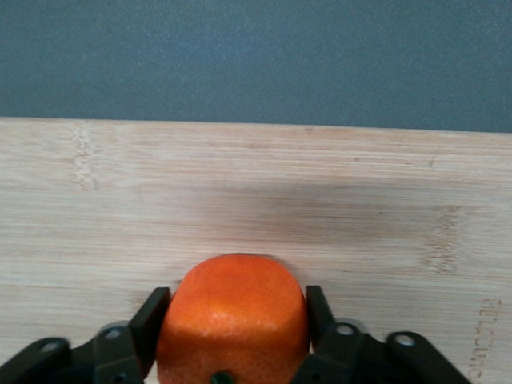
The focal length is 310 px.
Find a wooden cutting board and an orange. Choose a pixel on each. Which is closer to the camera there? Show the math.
Wooden cutting board: pixel (390, 218), depth ≈ 15.3 cm
Orange: pixel (235, 324), depth ≈ 11.8 cm
Compare the depths: 11.8 < 15.3
Answer: orange
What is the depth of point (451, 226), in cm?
15.3
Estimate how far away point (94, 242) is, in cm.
16.4
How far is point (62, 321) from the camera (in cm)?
17.7
